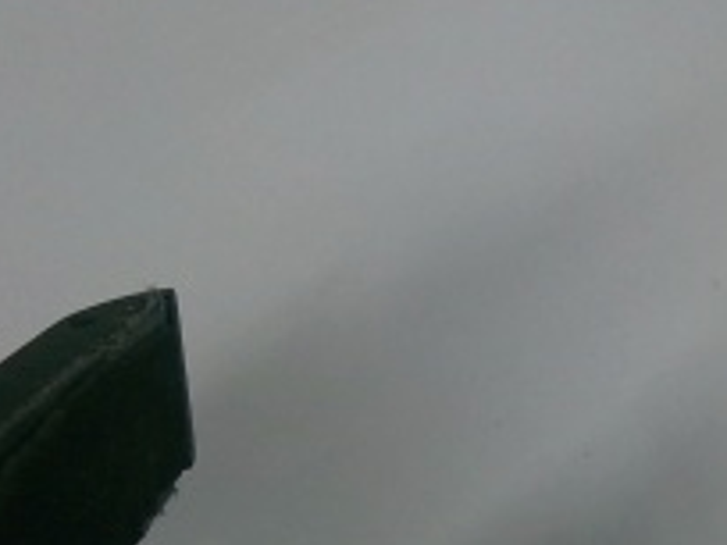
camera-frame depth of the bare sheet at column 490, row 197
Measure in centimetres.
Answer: 19.0 centimetres
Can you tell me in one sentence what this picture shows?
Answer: A dark, angular tip, probably part of the gripper, pokes in at the lower left in front of a plain greyish surface with soft shadows.
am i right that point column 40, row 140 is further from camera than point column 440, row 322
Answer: yes
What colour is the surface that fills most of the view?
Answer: Plain pale grey
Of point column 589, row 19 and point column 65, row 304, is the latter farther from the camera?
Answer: no
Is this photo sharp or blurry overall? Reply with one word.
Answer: Blurry
